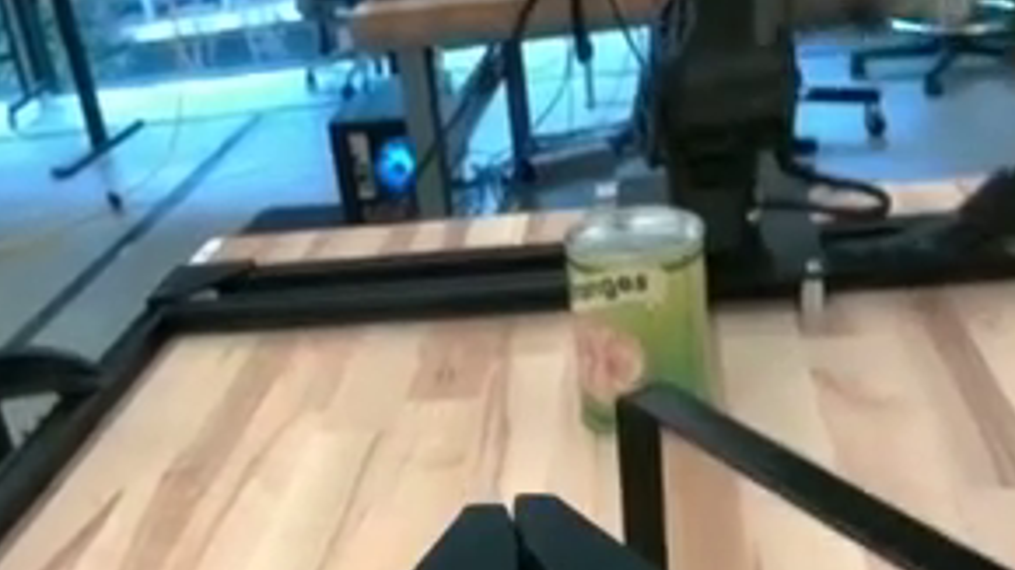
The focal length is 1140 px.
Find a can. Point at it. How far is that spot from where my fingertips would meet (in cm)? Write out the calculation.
Where the fingertips would meet: at (505, 549), depth ≈ 11.0 cm
Can: at (635, 246), depth ≈ 53.9 cm
Forward = object depth − fingertip depth = 53.9 − 11.0 = 42.9 cm
Right of the fingertips ≈ 10.2 cm
Down from the fingertips ≈ -6.9 cm
Straight-line distance = √(forward² + right² + down²) = √(42.9² + 10.2² + (-6.9)²) = 44.6 cm
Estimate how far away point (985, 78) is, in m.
3.867
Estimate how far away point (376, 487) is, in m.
0.566
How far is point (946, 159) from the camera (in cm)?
320.6
